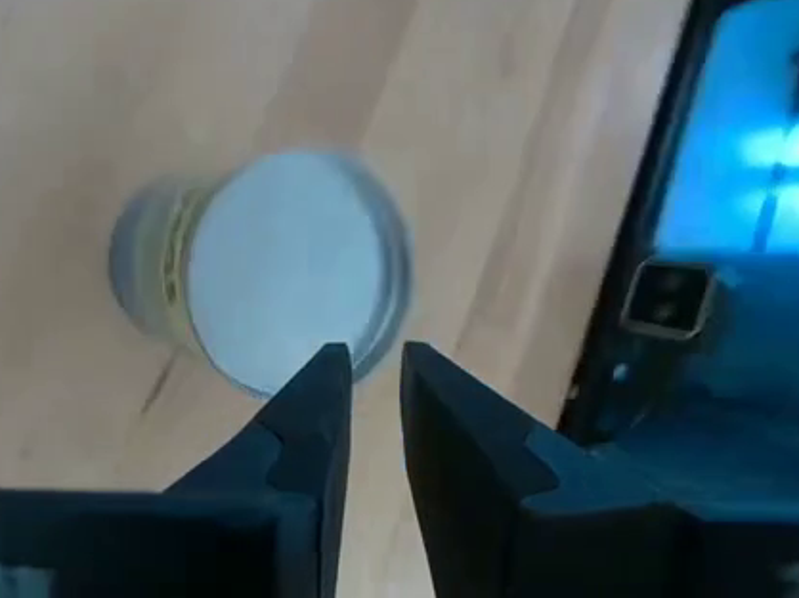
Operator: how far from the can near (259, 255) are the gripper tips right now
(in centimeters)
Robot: 5.9 centimeters from the fingertips.
